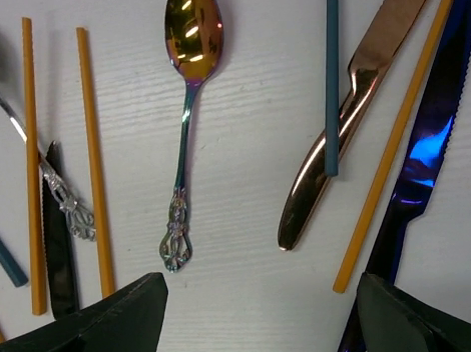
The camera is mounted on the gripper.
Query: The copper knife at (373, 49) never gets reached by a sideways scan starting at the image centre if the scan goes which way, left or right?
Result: left
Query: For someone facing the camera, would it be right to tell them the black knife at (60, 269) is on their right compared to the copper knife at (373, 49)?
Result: yes
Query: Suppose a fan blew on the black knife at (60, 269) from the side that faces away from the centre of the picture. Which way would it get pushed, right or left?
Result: right
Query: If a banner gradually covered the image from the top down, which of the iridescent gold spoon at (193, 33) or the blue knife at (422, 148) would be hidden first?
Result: the iridescent gold spoon
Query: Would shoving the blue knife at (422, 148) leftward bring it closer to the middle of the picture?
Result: yes
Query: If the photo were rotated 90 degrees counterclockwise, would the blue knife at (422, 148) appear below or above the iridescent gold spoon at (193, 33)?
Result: above
